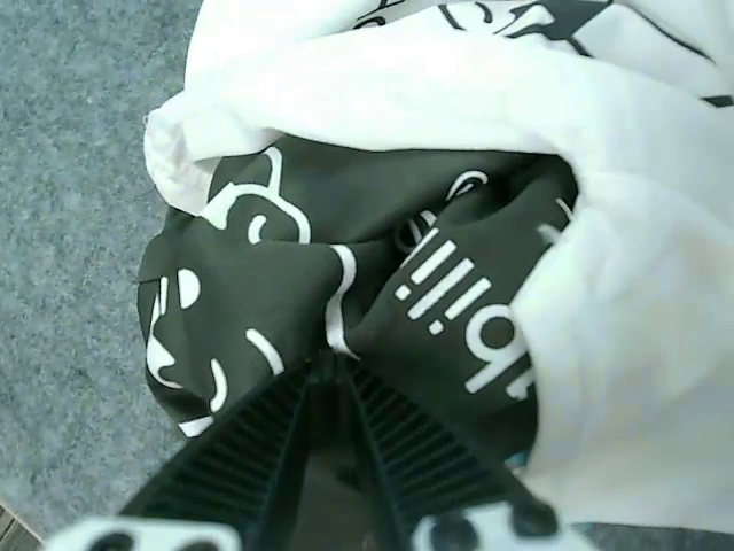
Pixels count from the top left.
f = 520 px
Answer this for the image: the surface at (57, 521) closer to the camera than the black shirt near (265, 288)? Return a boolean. false
